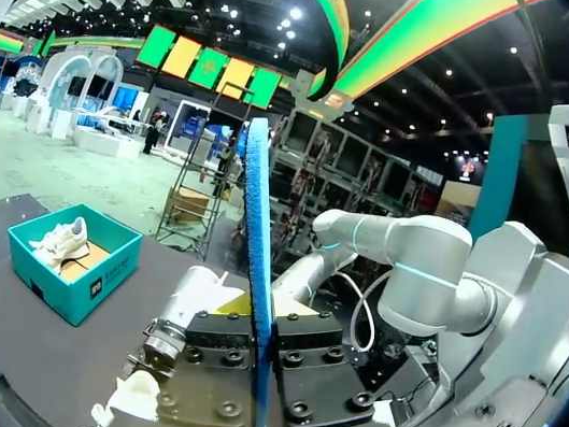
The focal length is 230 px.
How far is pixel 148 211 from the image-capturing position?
9.635 feet

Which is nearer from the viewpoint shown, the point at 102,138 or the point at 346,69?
the point at 102,138

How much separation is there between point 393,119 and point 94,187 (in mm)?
7414

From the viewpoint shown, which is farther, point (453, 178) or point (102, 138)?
point (453, 178)

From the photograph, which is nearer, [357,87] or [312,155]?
[312,155]

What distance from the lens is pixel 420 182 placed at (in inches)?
90.86

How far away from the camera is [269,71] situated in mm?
5770

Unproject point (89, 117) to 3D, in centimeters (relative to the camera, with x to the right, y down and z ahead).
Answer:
(-432.7, -213.5, 334.4)

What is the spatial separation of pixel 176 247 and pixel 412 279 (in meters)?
2.572

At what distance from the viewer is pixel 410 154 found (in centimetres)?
600.6

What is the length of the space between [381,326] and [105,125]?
629.0 centimetres

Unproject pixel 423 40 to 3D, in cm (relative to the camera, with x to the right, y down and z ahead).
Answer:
(234.2, -281.9, 239.2)

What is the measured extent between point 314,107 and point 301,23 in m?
2.510

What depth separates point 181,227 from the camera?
291.3 centimetres

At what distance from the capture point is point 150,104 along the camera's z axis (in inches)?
208.51

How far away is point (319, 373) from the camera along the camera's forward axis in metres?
0.063

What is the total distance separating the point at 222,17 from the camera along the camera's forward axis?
419.8cm
